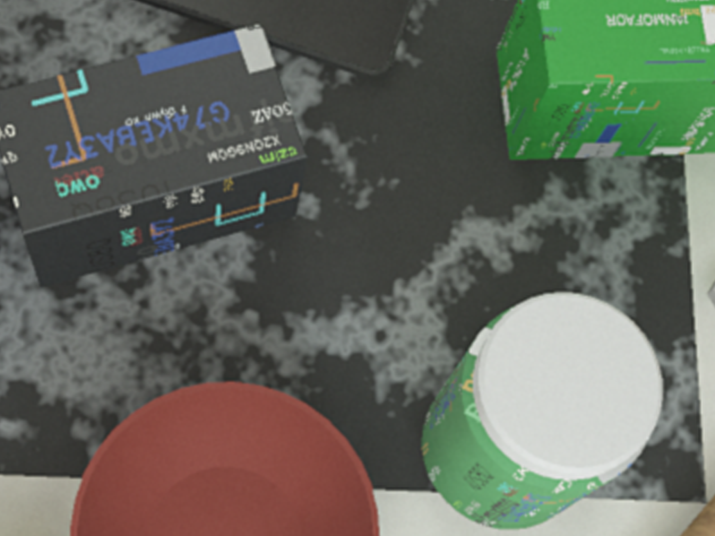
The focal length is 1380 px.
Question: Which of the two, the box at (690,56) or the spot at (574,486), is further from the camera?
Answer: box at (690,56)

Question: Which of the two, the spot at (110,164) or the spot at (654,237), is further from the camera?
Answer: spot at (654,237)

Question: Work out how far the spot at (341,484) is from the camera's viewpoint. (in m) Just the number.
Answer: 0.610

